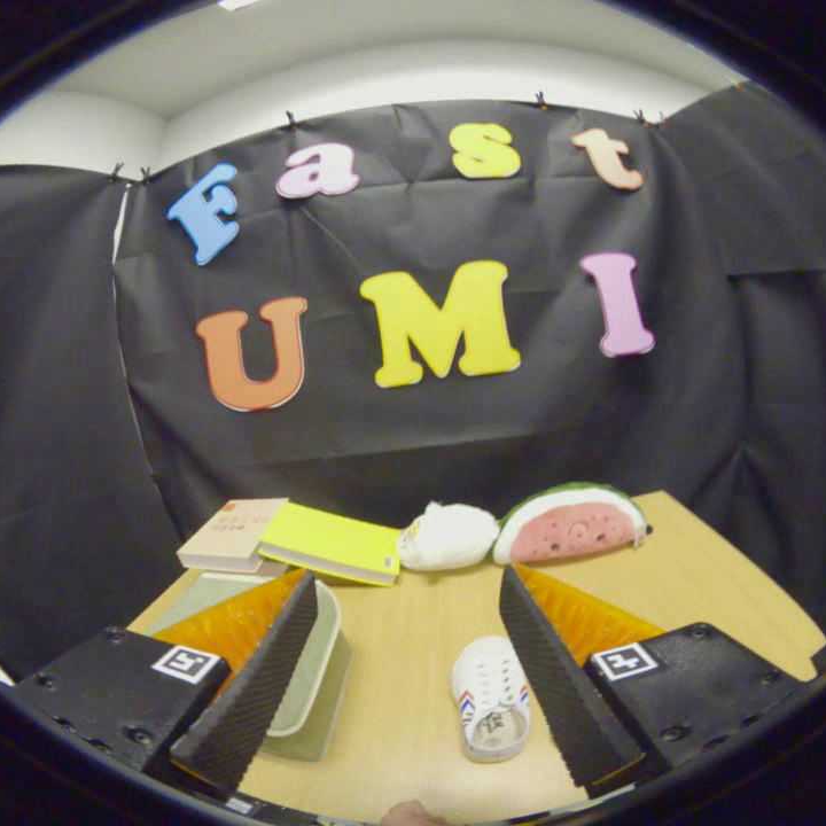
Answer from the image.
Question: Grasp planning: width of the white plush @ (449, 537)?
Answer: 16.6 centimeters

Question: I'd like to know the distance between the watermelon-slice plush @ (576, 520) and the white plush @ (449, 537).
Answer: 22.4 centimeters

